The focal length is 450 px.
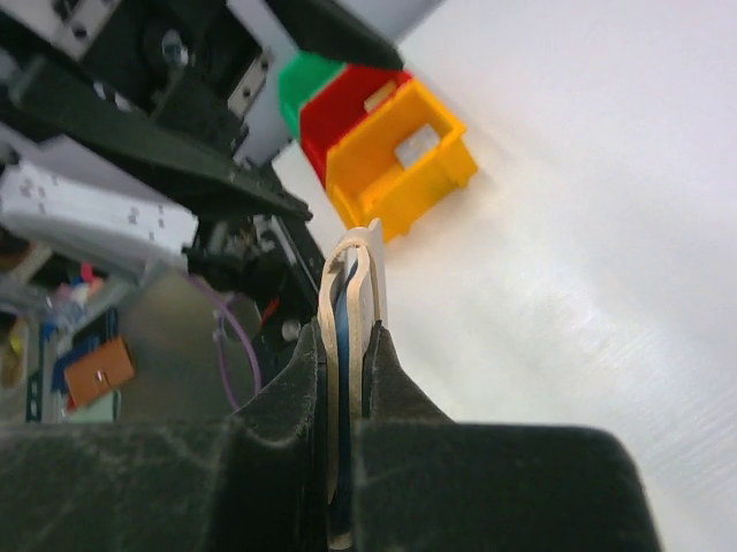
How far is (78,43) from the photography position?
19.4cm

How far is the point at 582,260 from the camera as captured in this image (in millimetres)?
430

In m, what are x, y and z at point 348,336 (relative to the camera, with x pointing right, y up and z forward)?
(-0.006, -0.015, 0.119)

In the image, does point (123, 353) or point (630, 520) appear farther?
point (123, 353)

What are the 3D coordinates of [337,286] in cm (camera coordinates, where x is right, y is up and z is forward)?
(-1.0, -0.2, 13.1)

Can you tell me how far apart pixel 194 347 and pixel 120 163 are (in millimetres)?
522

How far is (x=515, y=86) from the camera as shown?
55.8 cm

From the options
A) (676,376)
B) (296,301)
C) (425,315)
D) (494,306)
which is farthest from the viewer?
(296,301)

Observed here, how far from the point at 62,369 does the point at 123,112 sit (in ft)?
2.54

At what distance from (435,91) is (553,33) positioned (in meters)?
0.16

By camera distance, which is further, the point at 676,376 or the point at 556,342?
the point at 556,342

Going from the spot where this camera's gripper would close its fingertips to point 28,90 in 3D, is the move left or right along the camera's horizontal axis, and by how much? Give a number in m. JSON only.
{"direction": "left", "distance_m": 0.128}

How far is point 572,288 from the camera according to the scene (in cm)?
42.4

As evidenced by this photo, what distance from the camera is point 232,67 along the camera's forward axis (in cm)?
25.4

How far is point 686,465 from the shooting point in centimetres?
33.0

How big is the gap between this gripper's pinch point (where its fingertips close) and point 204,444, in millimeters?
116

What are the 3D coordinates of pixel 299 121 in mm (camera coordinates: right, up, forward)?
(-103, 227, 650)

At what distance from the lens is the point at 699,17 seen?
1.535ft

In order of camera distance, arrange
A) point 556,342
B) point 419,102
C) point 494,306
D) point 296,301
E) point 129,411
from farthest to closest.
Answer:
point 129,411, point 296,301, point 419,102, point 494,306, point 556,342

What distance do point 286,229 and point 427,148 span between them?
0.24m

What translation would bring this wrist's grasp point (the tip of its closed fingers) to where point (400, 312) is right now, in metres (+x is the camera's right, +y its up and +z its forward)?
(0.038, -0.019, 0.364)

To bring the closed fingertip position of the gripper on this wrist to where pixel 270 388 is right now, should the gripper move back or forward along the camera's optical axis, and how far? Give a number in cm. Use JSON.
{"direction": "back", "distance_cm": 5.6}

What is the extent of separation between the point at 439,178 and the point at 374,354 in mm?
425

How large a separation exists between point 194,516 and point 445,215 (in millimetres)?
523

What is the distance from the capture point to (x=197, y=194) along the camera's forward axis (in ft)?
0.70

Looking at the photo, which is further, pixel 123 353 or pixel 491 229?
pixel 123 353

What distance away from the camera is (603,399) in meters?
0.37
